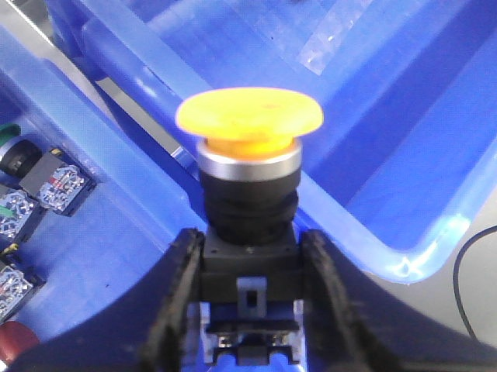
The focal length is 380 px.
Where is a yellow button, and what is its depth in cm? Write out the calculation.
Pixel: (245, 123)
Endpoints: (176, 123), (321, 123)
Size in pixels = 321 − 176 = 145 px
True size ≈ 4.1 cm
Distance from the camera = focal length × true size / size in pixels = 380 × 4.1 / 145 = 10.7 cm
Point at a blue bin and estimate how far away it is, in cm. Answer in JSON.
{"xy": [401, 73], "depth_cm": 42.1}
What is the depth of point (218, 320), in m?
0.114
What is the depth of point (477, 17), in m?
0.461
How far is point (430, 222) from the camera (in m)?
0.198
